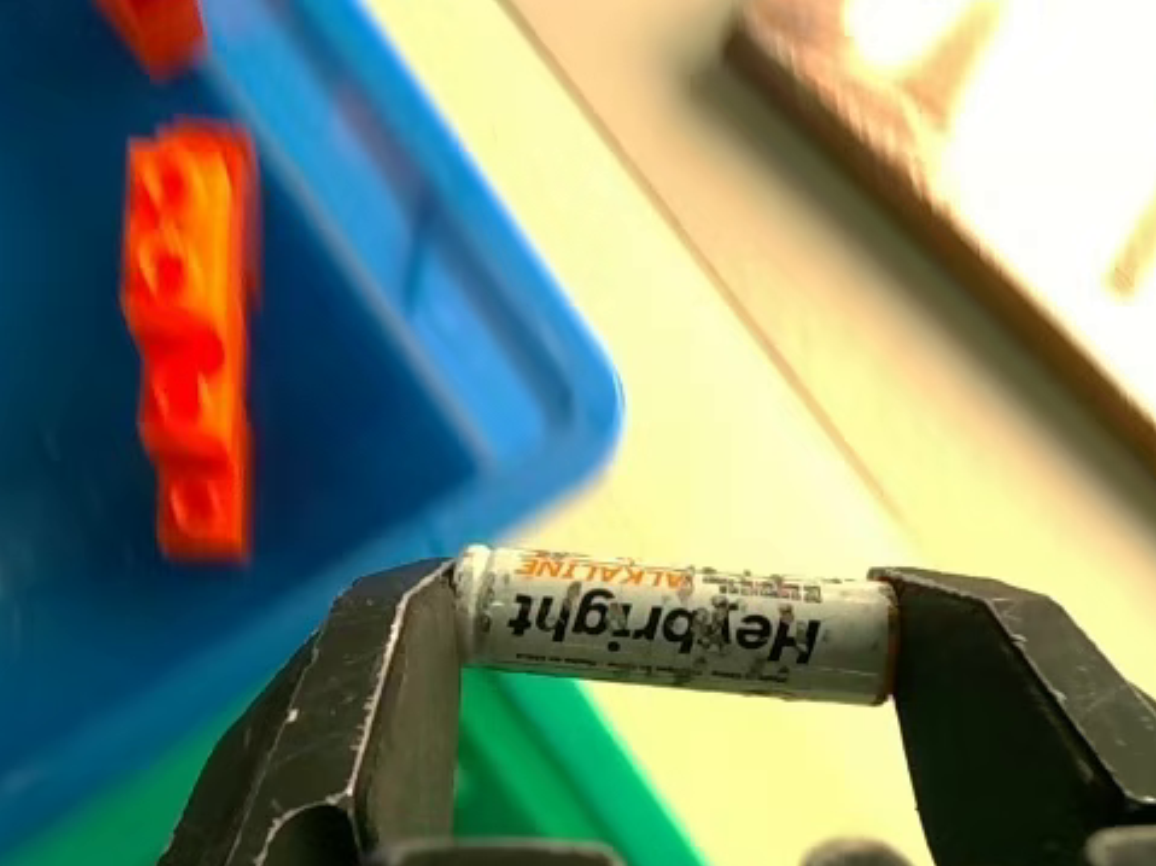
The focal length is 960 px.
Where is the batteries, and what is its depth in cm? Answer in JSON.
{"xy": [674, 623], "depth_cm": 10.2}
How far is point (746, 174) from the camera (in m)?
0.252
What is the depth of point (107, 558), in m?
0.200
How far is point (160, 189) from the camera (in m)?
0.190
